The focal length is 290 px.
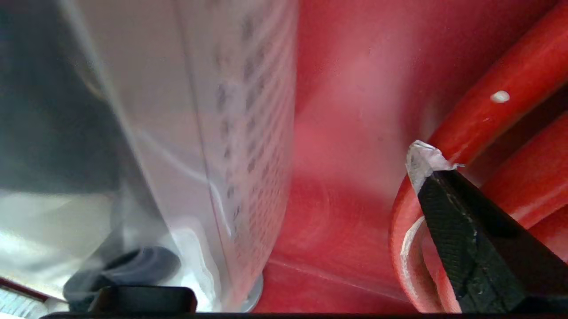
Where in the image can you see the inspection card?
[230,146]

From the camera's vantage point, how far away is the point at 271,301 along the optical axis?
1.365ft

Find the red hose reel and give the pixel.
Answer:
(496, 128)
